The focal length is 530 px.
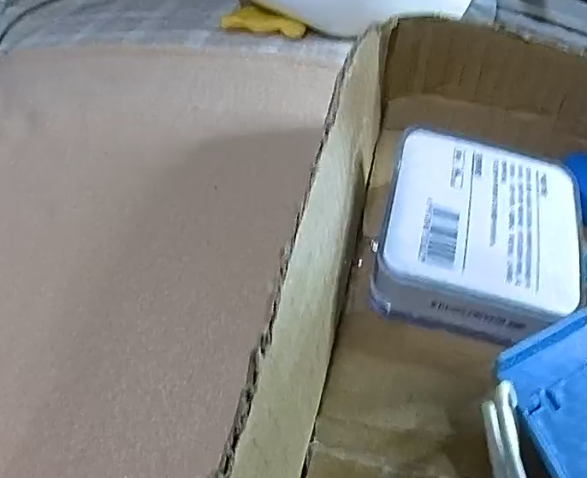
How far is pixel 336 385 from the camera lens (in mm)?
156

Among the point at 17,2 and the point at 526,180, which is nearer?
the point at 526,180

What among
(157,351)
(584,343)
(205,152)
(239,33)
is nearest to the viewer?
(584,343)

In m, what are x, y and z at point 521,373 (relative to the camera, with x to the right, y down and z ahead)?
(0.067, 0.036, 0.139)

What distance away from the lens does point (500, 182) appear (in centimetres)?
17.7

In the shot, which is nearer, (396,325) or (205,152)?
(396,325)

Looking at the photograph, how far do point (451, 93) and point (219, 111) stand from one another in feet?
0.373

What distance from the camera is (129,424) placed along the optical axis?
0.488 ft

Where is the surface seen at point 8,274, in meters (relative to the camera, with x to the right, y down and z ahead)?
(-0.114, 0.010, 0.191)

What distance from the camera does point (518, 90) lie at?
0.729 ft

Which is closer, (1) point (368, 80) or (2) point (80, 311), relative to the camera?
(2) point (80, 311)

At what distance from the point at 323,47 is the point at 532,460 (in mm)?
273

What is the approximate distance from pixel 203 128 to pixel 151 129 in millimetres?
26

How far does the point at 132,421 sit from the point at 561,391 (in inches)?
5.10

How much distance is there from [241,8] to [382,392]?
0.980 feet

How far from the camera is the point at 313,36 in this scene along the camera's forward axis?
1.094 feet

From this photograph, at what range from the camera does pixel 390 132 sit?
0.245 metres

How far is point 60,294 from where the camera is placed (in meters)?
0.184

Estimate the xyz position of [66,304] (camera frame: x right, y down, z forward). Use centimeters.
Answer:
(-8.3, 2.1, 18.1)

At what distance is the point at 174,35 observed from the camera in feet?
1.122

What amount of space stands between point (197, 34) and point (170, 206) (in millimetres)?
181

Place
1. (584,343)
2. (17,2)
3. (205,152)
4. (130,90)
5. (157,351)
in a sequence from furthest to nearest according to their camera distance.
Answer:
(17,2) → (130,90) → (205,152) → (157,351) → (584,343)

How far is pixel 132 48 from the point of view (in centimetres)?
32.5
